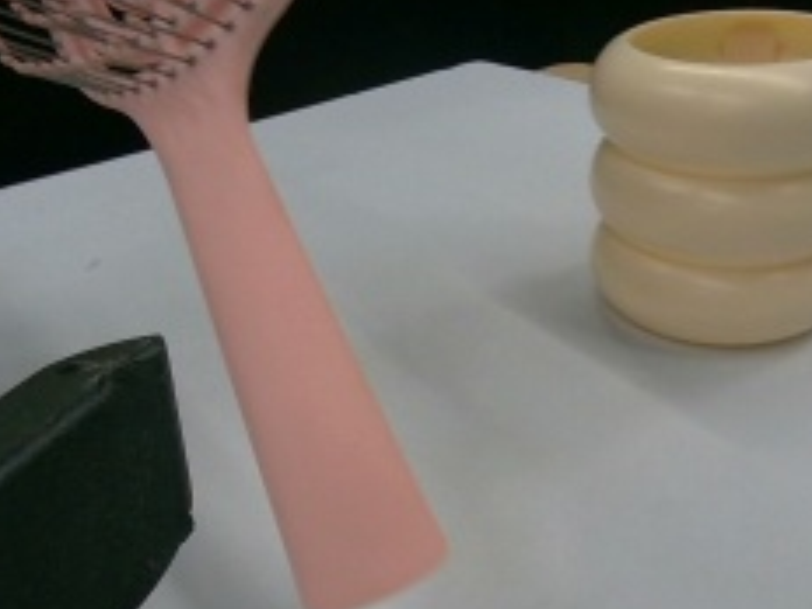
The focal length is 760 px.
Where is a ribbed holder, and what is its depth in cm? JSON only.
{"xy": [743, 173], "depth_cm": 23.9}
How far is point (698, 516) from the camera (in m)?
0.21
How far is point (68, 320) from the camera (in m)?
0.33
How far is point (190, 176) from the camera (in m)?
0.15
